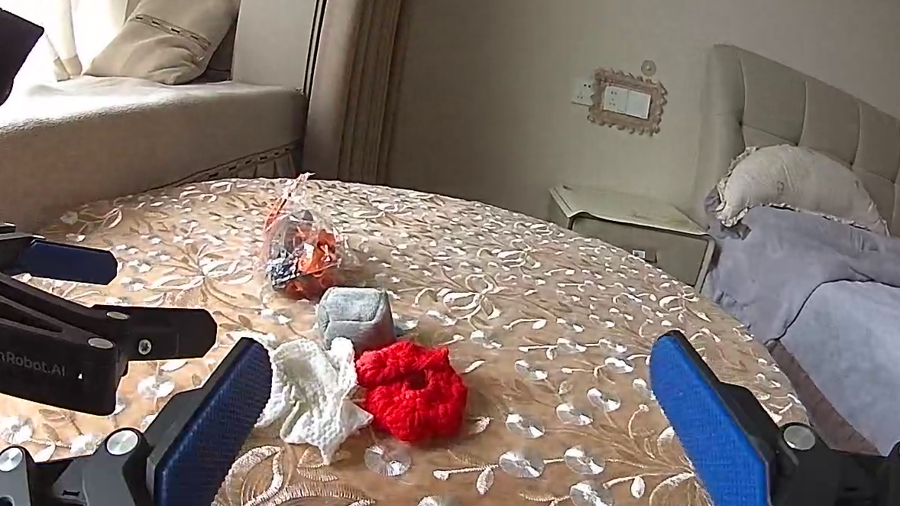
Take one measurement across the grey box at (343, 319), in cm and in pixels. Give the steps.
Real size: about 5.4 cm
Endpoints: (315, 319), (393, 321)
Apparent size = sqrt((393 - 315)^2 + (321 - 319)^2) = 78 px
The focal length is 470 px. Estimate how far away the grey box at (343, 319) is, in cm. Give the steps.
Depth = focal length * real size / apparent size = 470 * 5.4 / 78 = 32.5 cm
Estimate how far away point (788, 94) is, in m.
1.391
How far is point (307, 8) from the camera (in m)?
1.118
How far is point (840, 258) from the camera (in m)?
0.891
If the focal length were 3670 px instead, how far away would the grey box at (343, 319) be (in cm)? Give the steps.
Depth = focal length * real size / apparent size = 3670 * 5.4 / 78 = 254.1 cm
